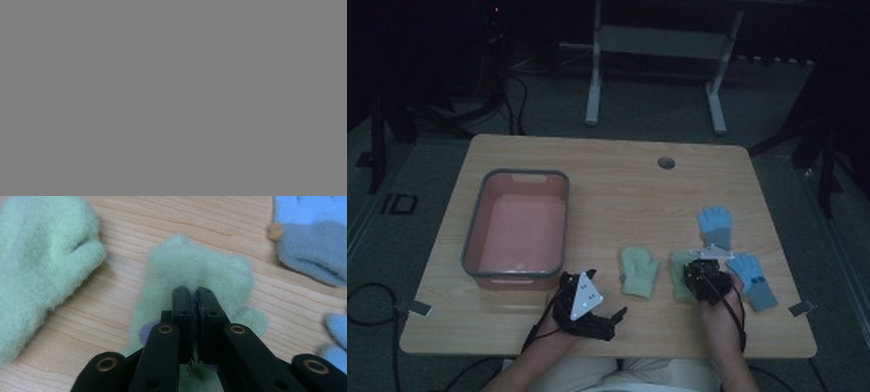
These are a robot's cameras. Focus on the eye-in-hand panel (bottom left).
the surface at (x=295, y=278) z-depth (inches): 5.5
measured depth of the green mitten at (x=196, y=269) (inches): 3.5
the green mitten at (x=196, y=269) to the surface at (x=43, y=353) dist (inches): 4.0
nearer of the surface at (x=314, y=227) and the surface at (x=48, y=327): surface at (x=48, y=327)
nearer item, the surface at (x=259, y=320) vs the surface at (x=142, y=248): surface at (x=259, y=320)
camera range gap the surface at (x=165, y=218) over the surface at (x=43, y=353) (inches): 2.0
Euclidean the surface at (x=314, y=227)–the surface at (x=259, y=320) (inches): 4.2
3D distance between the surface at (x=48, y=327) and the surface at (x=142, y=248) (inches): 3.3
